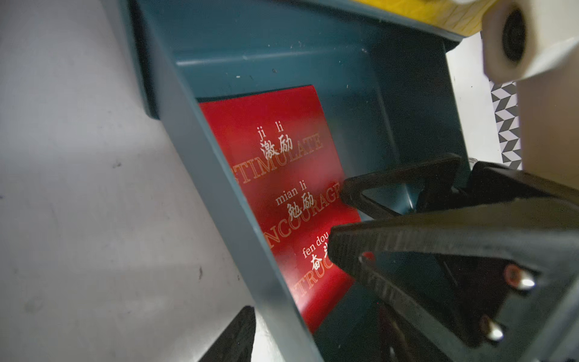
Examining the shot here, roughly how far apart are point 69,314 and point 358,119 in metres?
0.209

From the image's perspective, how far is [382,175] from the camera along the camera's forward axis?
0.144 m

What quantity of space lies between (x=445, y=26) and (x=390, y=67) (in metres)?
0.070

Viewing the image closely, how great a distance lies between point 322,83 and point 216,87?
8.6 cm

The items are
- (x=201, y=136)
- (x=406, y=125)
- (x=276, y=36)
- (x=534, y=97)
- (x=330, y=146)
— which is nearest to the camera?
(x=201, y=136)

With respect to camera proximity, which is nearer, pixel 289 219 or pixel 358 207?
pixel 289 219

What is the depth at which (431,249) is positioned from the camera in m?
0.076

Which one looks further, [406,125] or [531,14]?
[406,125]

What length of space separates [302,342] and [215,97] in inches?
4.86

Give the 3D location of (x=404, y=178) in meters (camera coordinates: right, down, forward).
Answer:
(0.072, -0.008, 0.141)

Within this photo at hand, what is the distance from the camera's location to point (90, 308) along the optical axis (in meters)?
0.083

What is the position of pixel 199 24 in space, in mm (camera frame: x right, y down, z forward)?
(-41, -63, 82)

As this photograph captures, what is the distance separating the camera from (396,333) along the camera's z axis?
73 millimetres

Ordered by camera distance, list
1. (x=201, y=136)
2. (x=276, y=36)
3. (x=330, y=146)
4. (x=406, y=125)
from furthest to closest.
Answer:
1. (x=406, y=125)
2. (x=330, y=146)
3. (x=276, y=36)
4. (x=201, y=136)

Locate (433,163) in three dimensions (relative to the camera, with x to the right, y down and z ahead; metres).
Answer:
(0.088, -0.017, 0.136)

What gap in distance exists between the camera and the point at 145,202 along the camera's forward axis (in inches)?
3.77

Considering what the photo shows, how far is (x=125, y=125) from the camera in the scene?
93 millimetres

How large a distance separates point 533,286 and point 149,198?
15.4 cm

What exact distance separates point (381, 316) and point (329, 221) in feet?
0.249

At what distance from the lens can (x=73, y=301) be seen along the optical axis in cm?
8.0

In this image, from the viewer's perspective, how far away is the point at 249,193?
0.116 m

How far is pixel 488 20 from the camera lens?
95 millimetres

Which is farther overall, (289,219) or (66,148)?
(289,219)
